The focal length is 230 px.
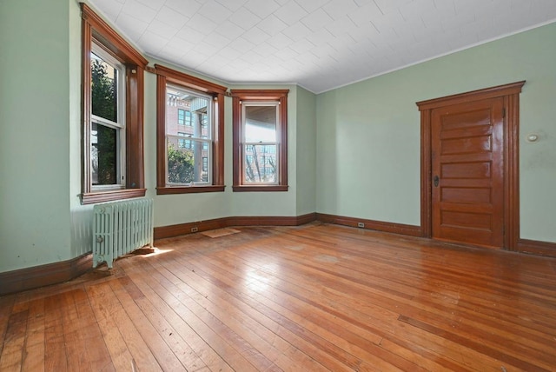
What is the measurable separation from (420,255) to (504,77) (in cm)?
262

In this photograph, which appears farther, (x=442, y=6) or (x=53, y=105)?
(x=442, y=6)

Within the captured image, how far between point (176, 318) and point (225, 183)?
303cm

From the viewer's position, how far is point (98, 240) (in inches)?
91.8

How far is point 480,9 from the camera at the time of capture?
8.23 feet

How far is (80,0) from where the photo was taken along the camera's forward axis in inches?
89.5

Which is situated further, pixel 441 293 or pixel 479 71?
pixel 479 71

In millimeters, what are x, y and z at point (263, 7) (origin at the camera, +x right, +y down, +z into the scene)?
(-156, -1947, 2455)

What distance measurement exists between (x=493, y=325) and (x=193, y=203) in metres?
3.89

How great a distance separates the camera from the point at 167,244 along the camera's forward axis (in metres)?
3.34

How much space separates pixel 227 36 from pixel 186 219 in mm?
2873

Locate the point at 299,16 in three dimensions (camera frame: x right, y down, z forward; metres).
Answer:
(0.25, -1.96, 2.60)

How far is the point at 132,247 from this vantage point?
2676 millimetres

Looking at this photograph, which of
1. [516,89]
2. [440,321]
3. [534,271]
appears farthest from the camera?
[516,89]

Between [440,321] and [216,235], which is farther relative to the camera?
[216,235]

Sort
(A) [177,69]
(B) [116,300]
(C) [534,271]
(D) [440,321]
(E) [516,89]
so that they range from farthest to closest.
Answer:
(A) [177,69], (E) [516,89], (C) [534,271], (B) [116,300], (D) [440,321]

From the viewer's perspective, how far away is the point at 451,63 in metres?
3.37

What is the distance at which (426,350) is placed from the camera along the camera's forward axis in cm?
126

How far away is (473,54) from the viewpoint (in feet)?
10.5

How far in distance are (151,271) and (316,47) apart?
358cm

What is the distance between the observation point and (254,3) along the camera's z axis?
7.89 ft

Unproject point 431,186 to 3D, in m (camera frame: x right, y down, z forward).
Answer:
(2.46, 0.01, 3.61)

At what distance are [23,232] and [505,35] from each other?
582 cm
